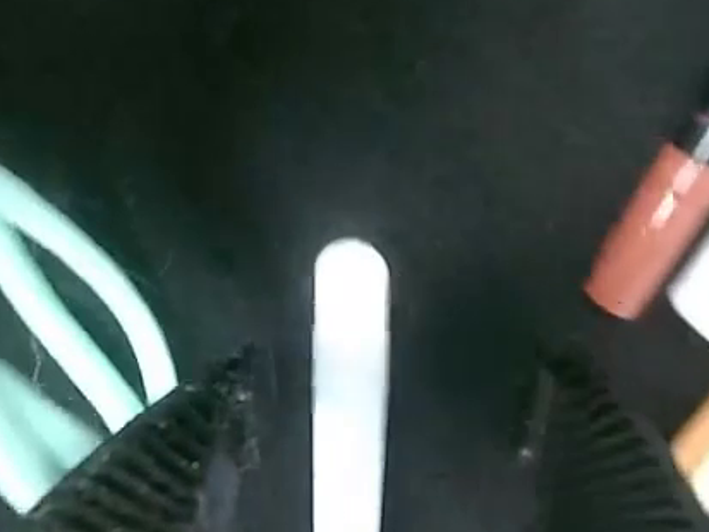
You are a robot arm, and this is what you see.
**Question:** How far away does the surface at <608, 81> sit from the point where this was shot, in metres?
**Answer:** 0.114

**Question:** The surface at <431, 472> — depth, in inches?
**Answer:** 5.9

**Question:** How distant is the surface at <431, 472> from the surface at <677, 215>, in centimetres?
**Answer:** 6.7

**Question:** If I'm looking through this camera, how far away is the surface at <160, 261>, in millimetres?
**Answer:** 129

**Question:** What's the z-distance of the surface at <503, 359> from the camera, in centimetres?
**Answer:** 13.7

